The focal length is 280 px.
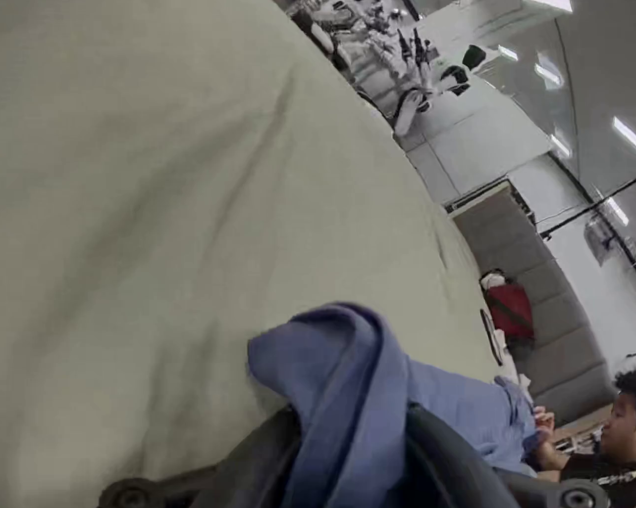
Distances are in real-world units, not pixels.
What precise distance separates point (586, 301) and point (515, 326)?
6.749 m

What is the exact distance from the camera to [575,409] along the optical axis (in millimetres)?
573

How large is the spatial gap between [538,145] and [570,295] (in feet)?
7.652

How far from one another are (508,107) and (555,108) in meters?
6.162

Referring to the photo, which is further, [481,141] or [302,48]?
[481,141]

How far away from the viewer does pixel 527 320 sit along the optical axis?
0.773 m

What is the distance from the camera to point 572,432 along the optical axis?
509 millimetres

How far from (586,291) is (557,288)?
656.5 centimetres

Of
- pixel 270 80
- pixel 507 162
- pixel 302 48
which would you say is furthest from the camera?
pixel 507 162

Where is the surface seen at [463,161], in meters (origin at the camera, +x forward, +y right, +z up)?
(2.751, 1.588, 1.069)

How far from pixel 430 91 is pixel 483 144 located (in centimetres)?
109.6

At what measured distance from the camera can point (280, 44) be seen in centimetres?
37.7

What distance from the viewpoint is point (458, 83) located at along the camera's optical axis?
6.410 ft

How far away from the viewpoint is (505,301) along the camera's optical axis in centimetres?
84.6

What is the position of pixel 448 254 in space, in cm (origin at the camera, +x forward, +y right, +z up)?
(60.6, 30.1, 0.0)

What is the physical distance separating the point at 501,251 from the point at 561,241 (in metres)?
6.692

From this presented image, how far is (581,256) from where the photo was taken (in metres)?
4.804

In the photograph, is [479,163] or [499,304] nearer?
[499,304]

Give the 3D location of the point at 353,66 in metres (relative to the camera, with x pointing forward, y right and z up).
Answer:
(3.933, 0.488, 3.073)

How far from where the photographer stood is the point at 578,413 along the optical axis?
1.829 feet

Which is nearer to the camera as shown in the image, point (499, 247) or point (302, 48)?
point (302, 48)

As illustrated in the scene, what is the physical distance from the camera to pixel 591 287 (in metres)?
4.472

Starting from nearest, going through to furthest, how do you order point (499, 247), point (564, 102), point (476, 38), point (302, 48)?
point (302, 48) < point (499, 247) < point (476, 38) < point (564, 102)
